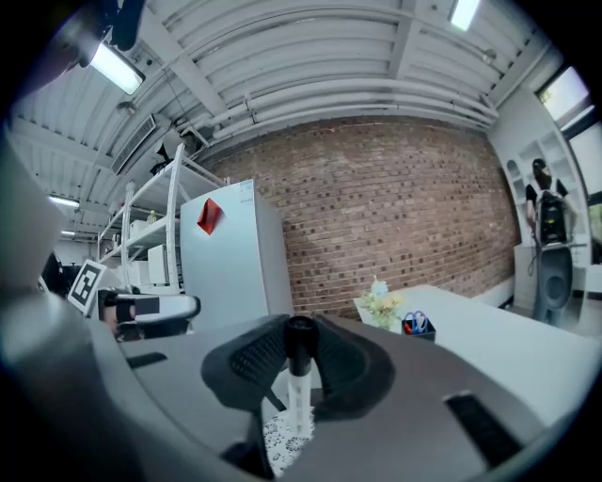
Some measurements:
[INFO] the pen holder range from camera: 31.2 cm
